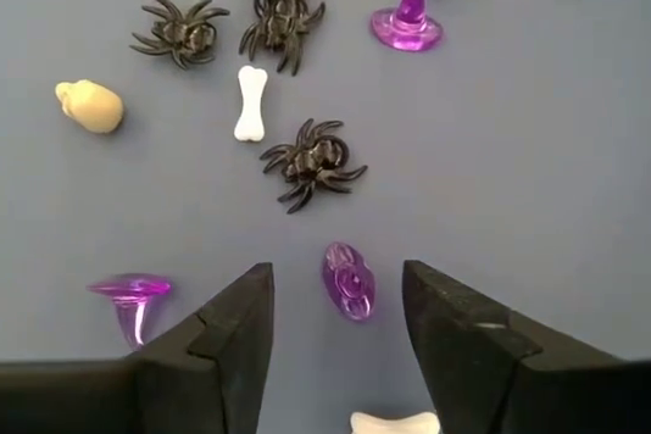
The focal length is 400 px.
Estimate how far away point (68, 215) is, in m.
0.130
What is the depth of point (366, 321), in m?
0.121
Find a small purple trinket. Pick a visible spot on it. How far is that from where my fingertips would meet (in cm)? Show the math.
Where the fingertips would meet: at (336, 286), depth ~ 10.9 cm
Small purple trinket: at (346, 274), depth ~ 12.1 cm
Ahead = object depth - fingertip depth = 12.1 - 10.9 = 1.2 cm
Right of the fingertips ~ 0.4 cm
Down from the fingertips ~ -0.1 cm
Straight-line distance = sqrt(ahead**2 + right**2 + down**2) = sqrt(1.2**2 + 0.4**2 + (-0.1)**2) = 1.3 cm
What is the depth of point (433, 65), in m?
0.134
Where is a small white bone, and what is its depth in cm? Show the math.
Pixel: (252, 77)
Opposite edges: (248, 141), (253, 67)
Apparent span = sqrt((253 - 248)**2 + (141 - 67)**2) = 74 px
True span ~ 2.6 cm
Distance = focal length * true span / apparent span = 400 * 2.6 / 74 = 14.1 cm
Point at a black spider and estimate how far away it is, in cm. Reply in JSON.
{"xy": [312, 160], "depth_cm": 12.7}
